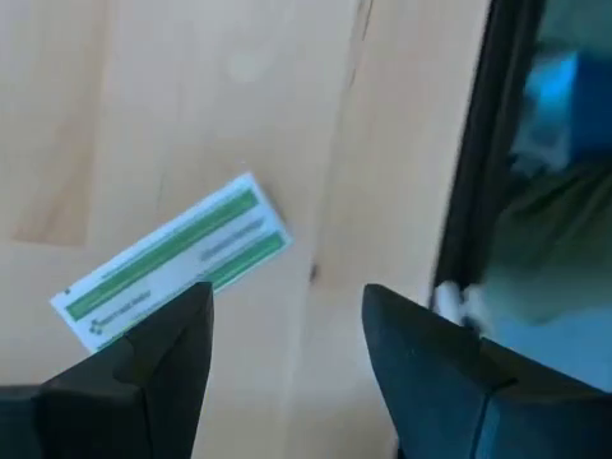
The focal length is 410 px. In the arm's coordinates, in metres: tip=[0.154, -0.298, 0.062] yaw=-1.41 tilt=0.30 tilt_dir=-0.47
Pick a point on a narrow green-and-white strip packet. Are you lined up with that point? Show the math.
Narrow green-and-white strip packet: pixel (172, 262)
Where the gripper would land: (259, 268)
Error right in the image ≈ -0.033 m
Error up in the image ≈ 0.003 m
Image right, in the arm's axes = (cos(yaw), sin(yaw)) = (cos(-1.41), sin(-1.41)) = (0.160, -0.987)
Image up, in the arm's axes = (-sin(yaw), cos(yaw)) = (0.987, 0.160)
Move = error right × image right + error up × image up = -0.033 × (0.160, -0.987) + 0.003 × (0.987, 0.160) = (-0.002, 0.033) m
New position = tip + move = (0.154, -0.298) + (-0.002, 0.033) = (0.152, -0.265) m
Length of the move = √((-0.002)² + 0.033²) = 0.033 m
Lined up (within 0.02 m)? 0.033 ≥ 0.02, so no
